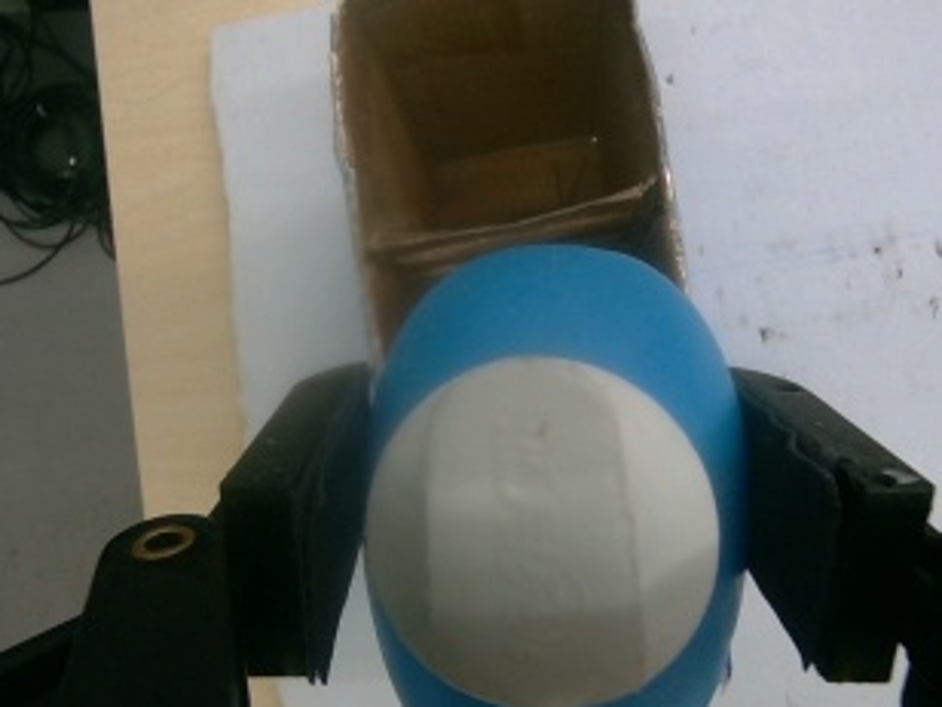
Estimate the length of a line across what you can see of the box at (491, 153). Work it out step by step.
Actual size ≈ 10.5 cm
Edge pixels: (346, 180), (659, 123)
Size in pixels = √((659 − 346)² + (180 − 123)²) = 318 px
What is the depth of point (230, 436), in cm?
40.6
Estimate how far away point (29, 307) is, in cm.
107.7
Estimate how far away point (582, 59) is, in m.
0.296
